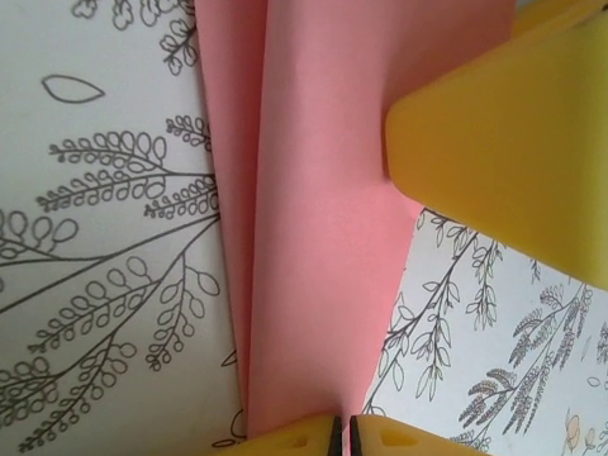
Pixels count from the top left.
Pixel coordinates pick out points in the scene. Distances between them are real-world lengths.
[INFO] distance from the point at <347, 384> to the point at <538, 123>: 59 mm
[INFO] depth reading for the point at <223, 302>: 81 mm
[INFO] the point at <411, 389> distance from viewpoint: 112 mm
[INFO] the point at <52, 393>/the point at <347, 384> farther from lens: The point at <347, 384>
[INFO] true distance the point at <80, 88> to the point at <43, 55>: 5 mm
[INFO] range to the point at <80, 88>: 67 mm
[INFO] the point at <43, 55> distance from viewpoint: 64 mm
